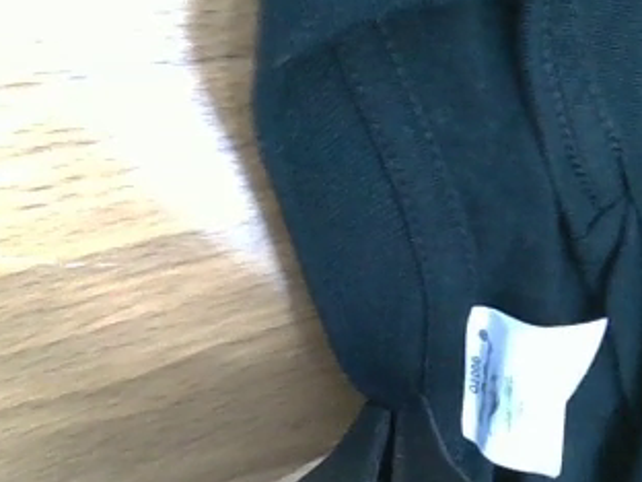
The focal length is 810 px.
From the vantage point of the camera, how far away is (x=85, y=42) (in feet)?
0.342

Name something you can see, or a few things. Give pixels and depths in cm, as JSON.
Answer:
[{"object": "collar", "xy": [350, 250], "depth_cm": 12.8}, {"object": "white neck label", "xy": [529, 388], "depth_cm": 14.8}]

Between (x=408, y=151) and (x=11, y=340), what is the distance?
0.063m

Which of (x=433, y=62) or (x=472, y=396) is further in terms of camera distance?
(x=472, y=396)

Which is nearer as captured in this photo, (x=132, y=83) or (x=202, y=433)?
(x=132, y=83)

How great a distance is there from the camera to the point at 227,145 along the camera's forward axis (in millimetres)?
117

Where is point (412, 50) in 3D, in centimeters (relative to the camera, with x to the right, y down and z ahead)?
(1.4, -2.8, 12.1)

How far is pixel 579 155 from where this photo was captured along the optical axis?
0.452ft

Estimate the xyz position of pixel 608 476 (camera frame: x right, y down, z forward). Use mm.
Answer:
(64, 52, 169)

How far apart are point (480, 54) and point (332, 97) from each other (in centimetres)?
2.6

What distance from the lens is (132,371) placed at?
0.123 metres

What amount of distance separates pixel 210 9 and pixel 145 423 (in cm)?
6.2

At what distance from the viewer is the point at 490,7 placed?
0.407ft

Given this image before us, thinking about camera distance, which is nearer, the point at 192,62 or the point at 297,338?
the point at 192,62

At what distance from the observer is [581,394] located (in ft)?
0.516

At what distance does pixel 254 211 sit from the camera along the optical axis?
123 mm

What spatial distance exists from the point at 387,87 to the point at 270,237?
0.094 ft

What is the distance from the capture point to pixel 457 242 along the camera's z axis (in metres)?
0.133
